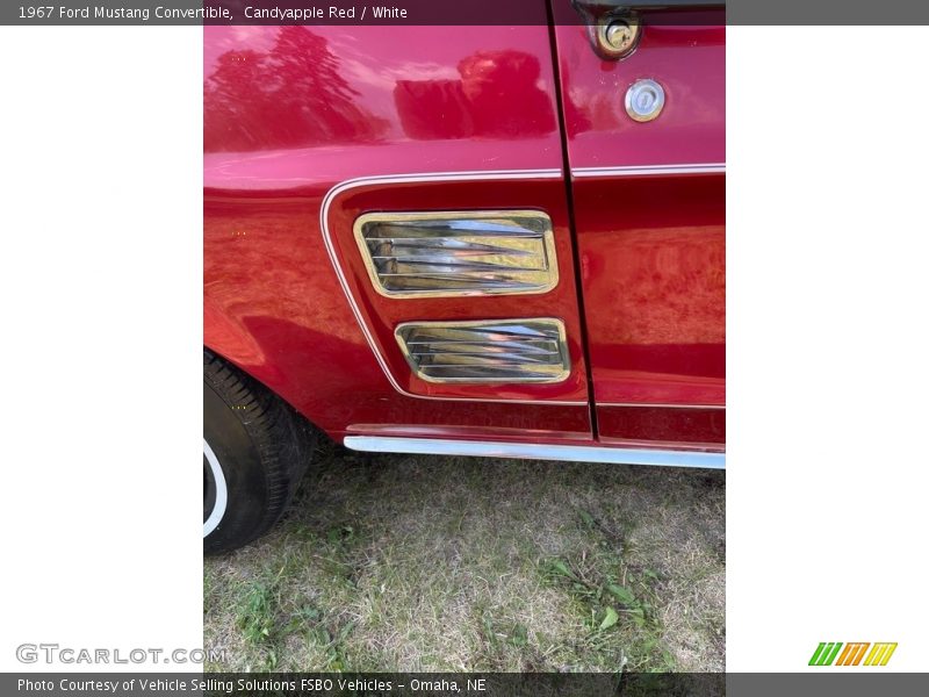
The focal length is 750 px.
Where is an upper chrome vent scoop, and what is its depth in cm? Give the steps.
Location: (459, 252)
Endpoints: (359, 248), (554, 254)
Span in pixels = √((554 − 359)² + (254 − 248)²) = 195 px
Actual span ≈ 19.5 cm
Distance from the camera = focal length × actual span / span in pixels = 750 × 19.5 / 195 = 75.0 cm
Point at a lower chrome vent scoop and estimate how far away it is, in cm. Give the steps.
Location: (485, 351)
Endpoints: (400, 346), (567, 353)
Span in pixels = √((567 − 400)² + (353 − 346)²) = 167 px
Actual span ≈ 18.3 cm
Distance from the camera = focal length × actual span / span in pixels = 750 × 18.3 / 167 = 82.2 cm
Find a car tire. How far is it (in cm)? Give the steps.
Location: (245, 455)
Endpoints: (240, 372), (245, 541)
Span in pixels = √((245 − 240)² + (541 − 372)²) = 169 px
Actual span ≈ 21.6 cm
Distance from the camera = focal length × actual span / span in pixels = 750 × 21.6 / 169 = 95.9 cm
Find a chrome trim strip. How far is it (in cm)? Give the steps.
Location: (537, 450)
Endpoints: (345, 443), (725, 460)
Span in pixels = √((725 − 345)² + (460 − 443)²) = 380 px
Actual span ≈ 45.8 cm
Distance from the camera = focal length × actual span / span in pixels = 750 × 45.8 / 380 = 90.4 cm
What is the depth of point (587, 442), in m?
0.894
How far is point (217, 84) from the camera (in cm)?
72.3
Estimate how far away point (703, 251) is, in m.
0.723
